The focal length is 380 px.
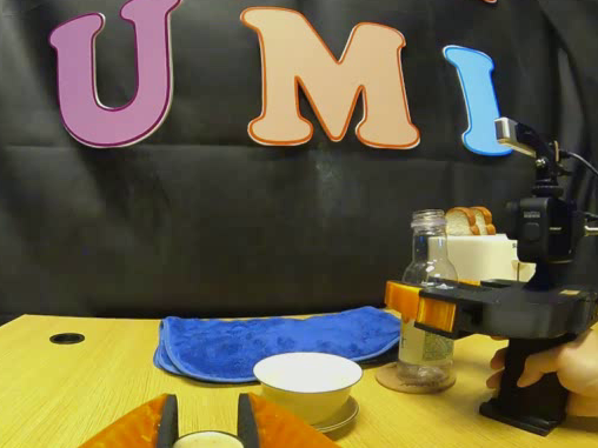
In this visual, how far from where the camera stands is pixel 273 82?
633 millimetres

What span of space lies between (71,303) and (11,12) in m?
0.725

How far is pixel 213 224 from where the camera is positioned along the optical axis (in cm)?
61.5

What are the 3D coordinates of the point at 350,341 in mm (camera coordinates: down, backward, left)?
(155, -425, -66)

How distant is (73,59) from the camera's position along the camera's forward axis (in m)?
0.545

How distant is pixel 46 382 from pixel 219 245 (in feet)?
1.248

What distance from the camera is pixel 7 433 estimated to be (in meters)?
0.177

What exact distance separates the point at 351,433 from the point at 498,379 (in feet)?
0.468

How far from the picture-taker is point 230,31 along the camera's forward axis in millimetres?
621

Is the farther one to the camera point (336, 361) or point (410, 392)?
point (410, 392)

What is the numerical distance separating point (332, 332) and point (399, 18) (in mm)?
751

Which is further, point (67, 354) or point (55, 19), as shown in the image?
point (55, 19)

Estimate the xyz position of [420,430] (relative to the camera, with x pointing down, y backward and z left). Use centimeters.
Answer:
(18.3, -25.2, -11.0)

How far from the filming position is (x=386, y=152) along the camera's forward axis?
69.0 cm

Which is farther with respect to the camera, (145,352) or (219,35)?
(219,35)

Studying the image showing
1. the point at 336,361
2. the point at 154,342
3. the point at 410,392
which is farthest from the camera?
the point at 154,342

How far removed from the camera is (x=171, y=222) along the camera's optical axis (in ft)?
1.961

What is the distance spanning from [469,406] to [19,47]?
944 mm

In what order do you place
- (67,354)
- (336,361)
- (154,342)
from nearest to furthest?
(336,361) → (67,354) → (154,342)

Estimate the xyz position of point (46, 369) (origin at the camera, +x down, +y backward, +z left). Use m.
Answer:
(0.188, -0.319, 0.271)

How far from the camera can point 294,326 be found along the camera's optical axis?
18.25 inches

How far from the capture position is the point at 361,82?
0.678 metres

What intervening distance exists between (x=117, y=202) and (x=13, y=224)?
0.674 ft
